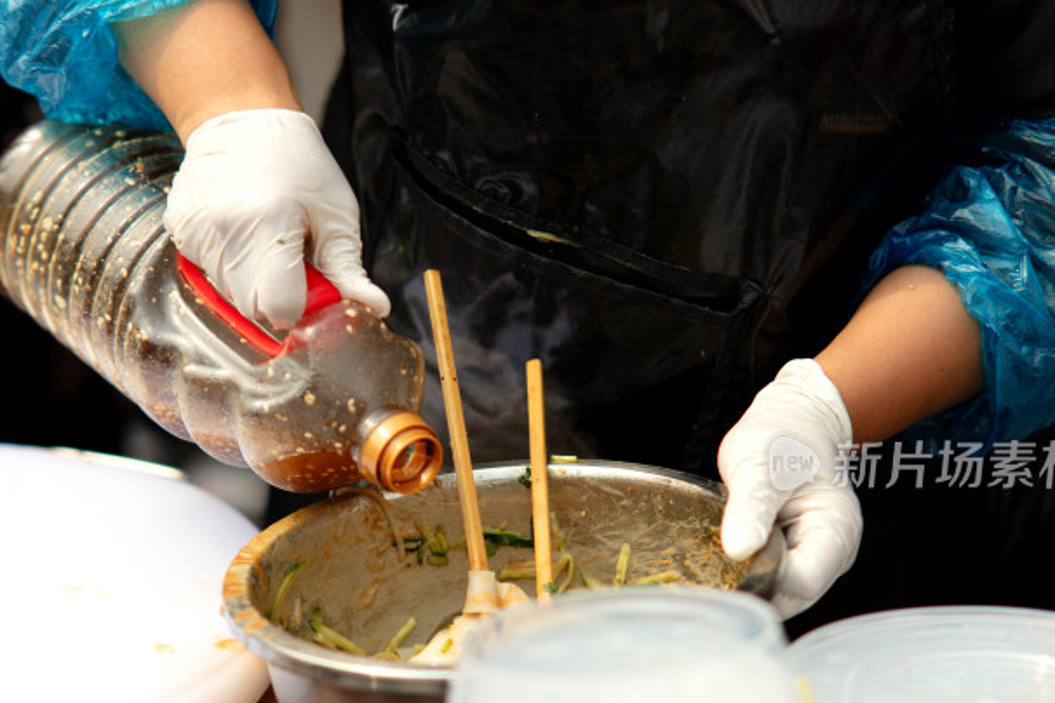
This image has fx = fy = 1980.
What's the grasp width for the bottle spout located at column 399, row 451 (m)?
The bottle spout located at column 399, row 451 is roughly 0.044 metres across.
